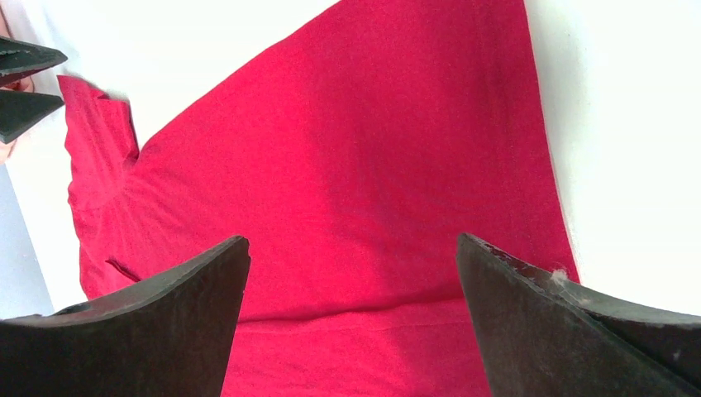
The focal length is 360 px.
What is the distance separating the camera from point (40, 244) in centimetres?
63.3

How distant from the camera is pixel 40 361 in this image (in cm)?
5.2

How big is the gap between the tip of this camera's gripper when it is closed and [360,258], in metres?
0.096

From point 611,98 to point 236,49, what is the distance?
0.797ft

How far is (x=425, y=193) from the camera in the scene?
0.678ft

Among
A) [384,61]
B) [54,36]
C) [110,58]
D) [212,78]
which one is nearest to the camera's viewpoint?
[384,61]

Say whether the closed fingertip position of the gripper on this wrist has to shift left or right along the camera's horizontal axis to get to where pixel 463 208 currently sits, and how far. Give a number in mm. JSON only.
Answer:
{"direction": "right", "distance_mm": 61}

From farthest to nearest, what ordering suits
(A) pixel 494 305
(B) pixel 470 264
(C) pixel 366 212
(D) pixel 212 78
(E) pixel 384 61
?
(D) pixel 212 78, (C) pixel 366 212, (E) pixel 384 61, (B) pixel 470 264, (A) pixel 494 305

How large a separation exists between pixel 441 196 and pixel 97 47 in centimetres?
41.3

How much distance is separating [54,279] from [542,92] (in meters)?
0.799

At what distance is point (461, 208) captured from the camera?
0.644 ft

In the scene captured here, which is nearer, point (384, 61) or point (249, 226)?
point (384, 61)

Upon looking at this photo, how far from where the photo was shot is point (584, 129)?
16.0 cm

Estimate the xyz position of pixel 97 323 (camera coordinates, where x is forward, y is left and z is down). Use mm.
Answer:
(61, 44, 21)

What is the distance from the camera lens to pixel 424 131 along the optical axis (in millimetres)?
199

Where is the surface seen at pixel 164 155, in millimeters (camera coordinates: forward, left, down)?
(346, 185, -44)

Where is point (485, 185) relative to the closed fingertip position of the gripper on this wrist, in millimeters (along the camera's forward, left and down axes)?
(37, -70, -25)

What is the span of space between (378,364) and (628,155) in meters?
0.197

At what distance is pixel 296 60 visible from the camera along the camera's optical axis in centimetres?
24.0

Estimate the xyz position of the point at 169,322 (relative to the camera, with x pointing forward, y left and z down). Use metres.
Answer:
(0.084, 0.044, 0.029)

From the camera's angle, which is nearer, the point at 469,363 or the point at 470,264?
the point at 470,264

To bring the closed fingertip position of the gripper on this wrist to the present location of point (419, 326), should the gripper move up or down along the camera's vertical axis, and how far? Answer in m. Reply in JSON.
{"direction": "down", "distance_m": 0.063}

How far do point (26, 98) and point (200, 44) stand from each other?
0.312 meters

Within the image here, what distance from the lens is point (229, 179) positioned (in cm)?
30.0

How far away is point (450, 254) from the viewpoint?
0.205 metres

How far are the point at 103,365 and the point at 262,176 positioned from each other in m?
0.222

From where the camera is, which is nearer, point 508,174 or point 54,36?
point 508,174
